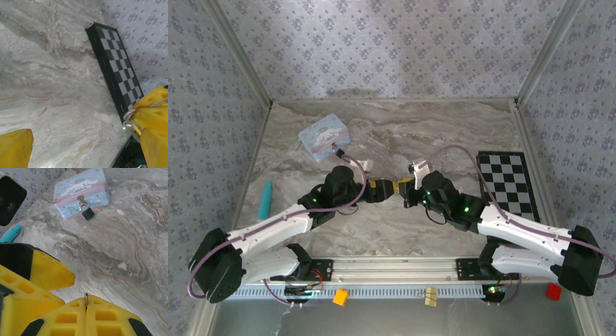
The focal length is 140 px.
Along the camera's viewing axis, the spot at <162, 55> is 0.61m out.
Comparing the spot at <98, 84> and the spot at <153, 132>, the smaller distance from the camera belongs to the spot at <153, 132>.
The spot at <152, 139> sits 0.08m from the camera.
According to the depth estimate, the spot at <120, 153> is 0.39m from the camera.
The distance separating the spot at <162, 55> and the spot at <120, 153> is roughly 0.46m.
